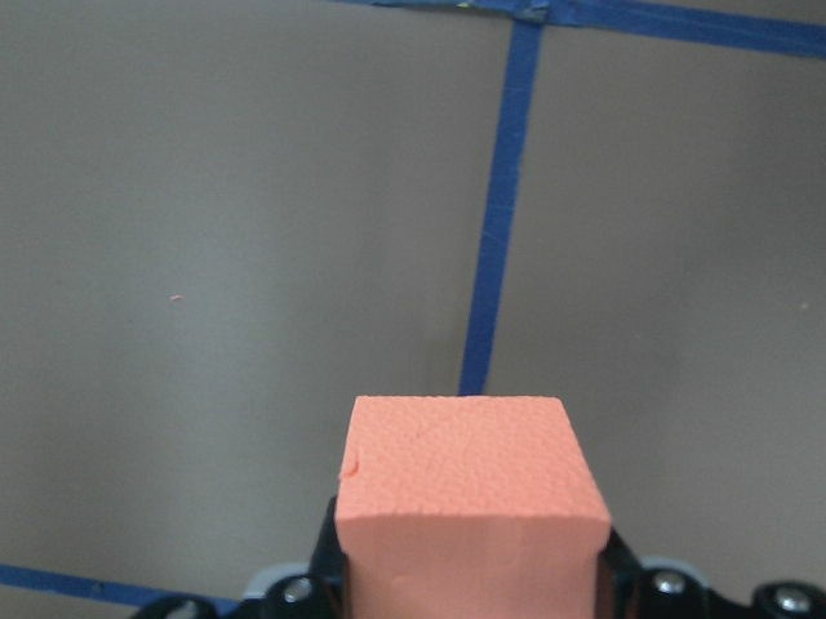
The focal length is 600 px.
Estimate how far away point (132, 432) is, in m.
0.229
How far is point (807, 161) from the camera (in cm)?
19.3
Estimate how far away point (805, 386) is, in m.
0.209
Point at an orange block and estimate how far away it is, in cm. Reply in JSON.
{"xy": [471, 515], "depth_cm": 11.8}
